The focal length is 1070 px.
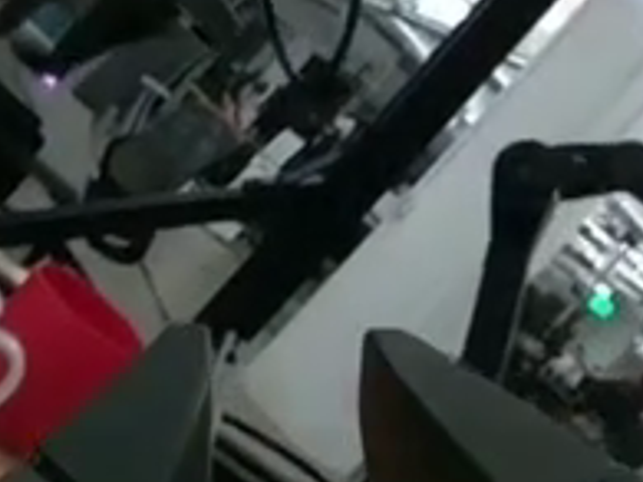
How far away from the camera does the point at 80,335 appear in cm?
55.4

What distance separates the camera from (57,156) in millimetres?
930

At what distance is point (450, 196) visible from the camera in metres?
3.657

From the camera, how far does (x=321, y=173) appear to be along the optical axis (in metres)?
0.758

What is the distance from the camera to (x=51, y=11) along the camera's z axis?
0.613 metres

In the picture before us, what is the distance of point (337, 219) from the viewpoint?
2.515 ft

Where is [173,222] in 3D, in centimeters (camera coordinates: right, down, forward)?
(-10.6, -1.3, 74.3)

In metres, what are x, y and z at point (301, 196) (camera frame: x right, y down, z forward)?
(-0.017, -0.032, 0.760)

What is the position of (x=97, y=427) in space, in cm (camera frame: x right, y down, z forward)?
(-1.7, 1.4, 8.0)

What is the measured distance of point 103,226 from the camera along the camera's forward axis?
733 millimetres

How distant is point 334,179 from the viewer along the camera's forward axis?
0.759 m

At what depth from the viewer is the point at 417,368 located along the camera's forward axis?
0.096 m
